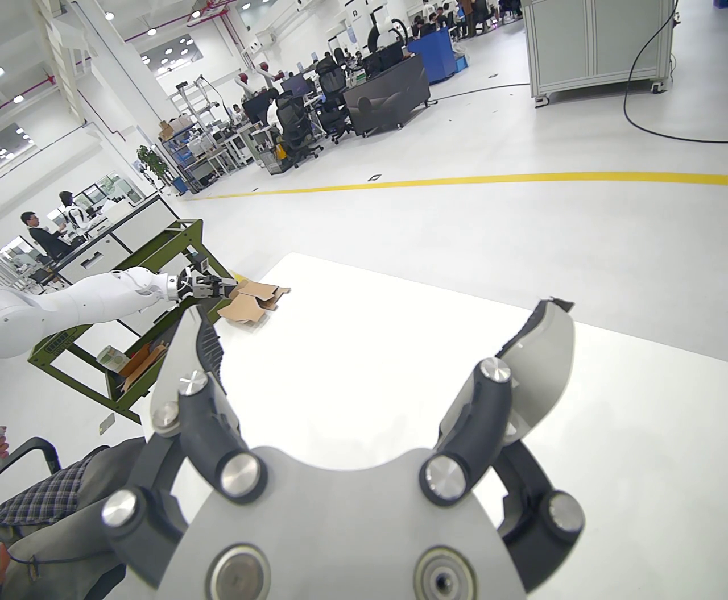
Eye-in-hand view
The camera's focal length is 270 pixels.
Input: Which is closer to where the photo was taken from, pixel (160, 115) or pixel (408, 204)?
(A) pixel (408, 204)
(B) pixel (160, 115)
Output: (A)
Input: What distance is pixel (280, 445) from the camera at?
(A) 0.43 m
(B) 0.79 m
Output: (A)
Input: the depth at pixel (378, 142)?
(A) 6.75 m
(B) 0.79 m
(C) 3.30 m
(D) 1.61 m
Output: (C)
Input: Which is more close to camera, pixel (619, 404) or pixel (466, 83)?
(A) pixel (466, 83)
(B) pixel (619, 404)
Output: (B)
Input: What's the camera's distance to pixel (584, 267)?
(A) 1.10 m
(B) 2.17 m
Output: (A)
